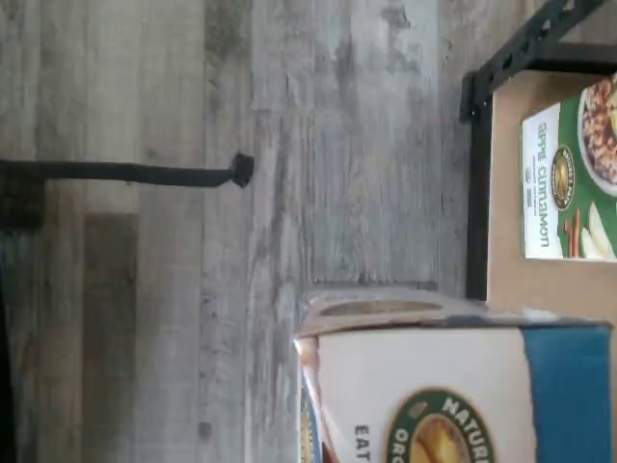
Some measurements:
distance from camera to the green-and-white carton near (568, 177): 44 cm
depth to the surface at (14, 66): 61 cm
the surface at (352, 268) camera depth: 61 cm
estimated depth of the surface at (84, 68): 61 cm
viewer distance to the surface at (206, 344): 60 cm
